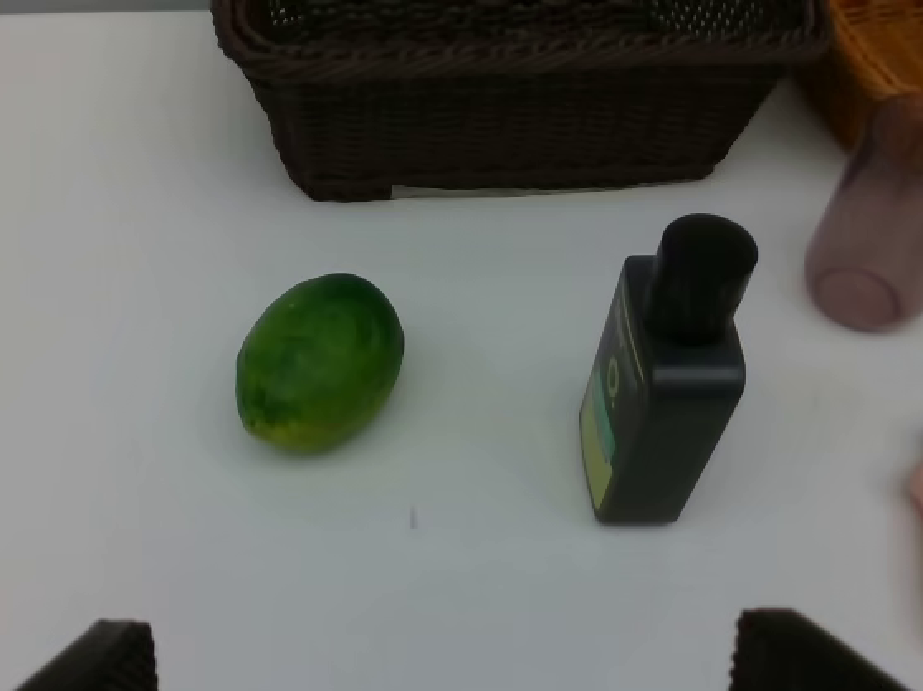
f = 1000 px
For the fingers to line up with the dark green pump bottle, the hand should shift 3.4 inches right.
For the fingers to line up with the green round fruit, the hand should shift 1.5 inches left.
For the fingers to line up with the dark brown basket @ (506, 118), the hand should shift 1.7 inches right.
For the fingers to line up with the mauve cup, the hand should shift 8.1 inches right.
As shown by the wrist cam, the gripper reaches the dark brown basket in aim by moving up.
Measured along the approach axis, the fingertips are short of the dark brown basket by 15.6 inches.
